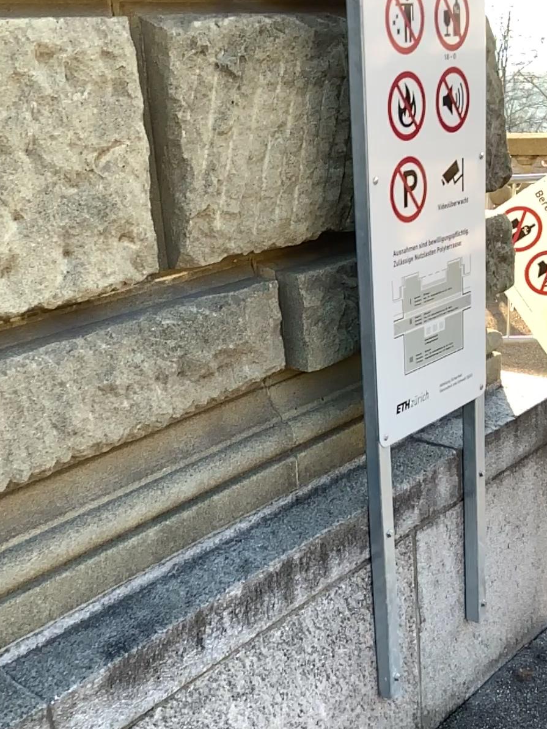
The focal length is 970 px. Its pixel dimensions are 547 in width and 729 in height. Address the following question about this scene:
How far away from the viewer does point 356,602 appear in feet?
6.87

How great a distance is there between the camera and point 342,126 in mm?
2047

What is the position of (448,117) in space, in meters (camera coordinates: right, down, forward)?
(0.36, -0.52, 2.03)

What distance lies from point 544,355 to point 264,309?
126 inches

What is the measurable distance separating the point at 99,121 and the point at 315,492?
940 millimetres

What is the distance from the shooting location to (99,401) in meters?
1.65

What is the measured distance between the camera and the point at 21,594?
1612mm

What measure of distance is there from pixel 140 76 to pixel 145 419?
0.60m

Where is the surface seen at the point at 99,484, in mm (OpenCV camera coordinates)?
(-311, 214, 1736)

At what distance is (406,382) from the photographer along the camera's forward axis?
2069 mm

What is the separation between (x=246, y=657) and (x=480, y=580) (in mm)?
827

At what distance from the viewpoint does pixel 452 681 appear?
8.09 feet

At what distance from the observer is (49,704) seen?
59.1 inches

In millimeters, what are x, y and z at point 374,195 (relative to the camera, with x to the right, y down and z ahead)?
(198, -332, 1906)

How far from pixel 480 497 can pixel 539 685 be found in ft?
1.94

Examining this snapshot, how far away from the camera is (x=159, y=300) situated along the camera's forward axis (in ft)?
5.91

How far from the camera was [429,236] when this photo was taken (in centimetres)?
205
